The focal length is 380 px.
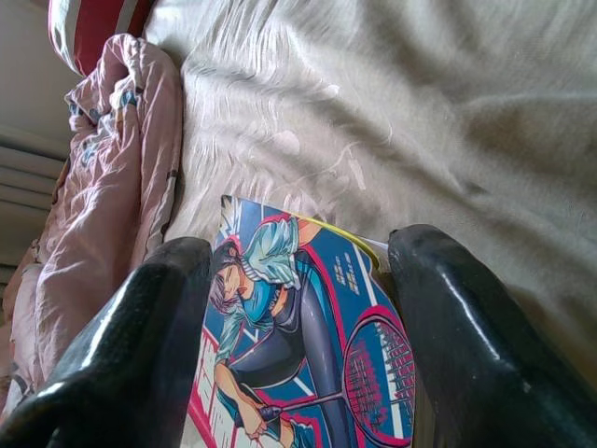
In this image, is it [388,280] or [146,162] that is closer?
[388,280]

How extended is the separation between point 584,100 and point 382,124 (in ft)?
0.24

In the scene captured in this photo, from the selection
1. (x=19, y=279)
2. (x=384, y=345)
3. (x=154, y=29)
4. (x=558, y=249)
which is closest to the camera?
(x=558, y=249)

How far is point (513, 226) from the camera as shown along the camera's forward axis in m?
0.11

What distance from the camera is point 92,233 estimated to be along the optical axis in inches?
16.03

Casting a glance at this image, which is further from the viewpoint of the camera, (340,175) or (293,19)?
(293,19)

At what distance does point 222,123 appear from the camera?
1.123 feet

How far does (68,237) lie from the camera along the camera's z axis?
1.325ft

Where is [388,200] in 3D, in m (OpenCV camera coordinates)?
(0.036, -0.008, 0.150)

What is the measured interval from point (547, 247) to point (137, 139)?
46.2cm

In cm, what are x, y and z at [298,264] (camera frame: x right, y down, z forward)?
(0.0, 2.1, 17.8)

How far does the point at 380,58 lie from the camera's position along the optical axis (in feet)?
0.58

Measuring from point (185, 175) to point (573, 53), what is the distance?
0.36 meters

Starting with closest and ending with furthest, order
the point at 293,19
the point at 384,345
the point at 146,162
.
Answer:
the point at 384,345 < the point at 293,19 < the point at 146,162

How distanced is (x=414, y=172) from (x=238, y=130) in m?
0.20

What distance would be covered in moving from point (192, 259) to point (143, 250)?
345 mm

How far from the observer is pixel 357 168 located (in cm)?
17.2

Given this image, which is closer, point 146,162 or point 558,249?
point 558,249

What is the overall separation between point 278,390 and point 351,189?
9.8cm

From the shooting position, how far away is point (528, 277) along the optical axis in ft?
0.34

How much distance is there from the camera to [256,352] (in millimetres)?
188

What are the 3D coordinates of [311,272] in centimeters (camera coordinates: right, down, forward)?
(0.6, 2.4, 16.9)

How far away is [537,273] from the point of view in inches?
4.00
